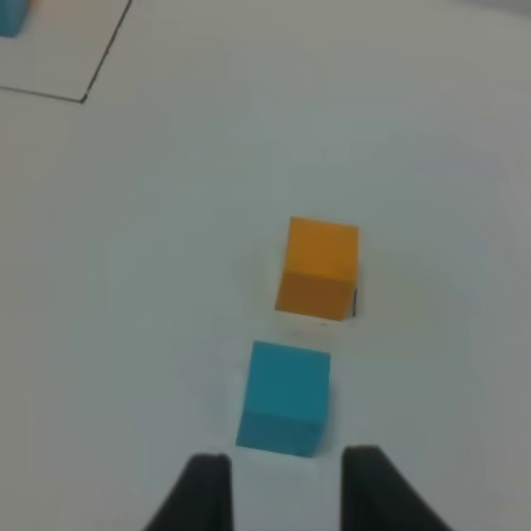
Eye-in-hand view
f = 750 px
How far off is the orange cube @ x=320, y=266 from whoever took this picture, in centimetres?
approximately 41.0 centimetres
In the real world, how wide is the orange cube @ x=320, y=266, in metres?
approximately 0.041 metres
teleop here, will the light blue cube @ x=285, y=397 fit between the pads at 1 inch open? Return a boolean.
false
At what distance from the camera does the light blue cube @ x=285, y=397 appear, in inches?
approximately 14.2 inches
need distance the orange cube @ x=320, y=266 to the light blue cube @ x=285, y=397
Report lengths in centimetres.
approximately 8.4 centimetres
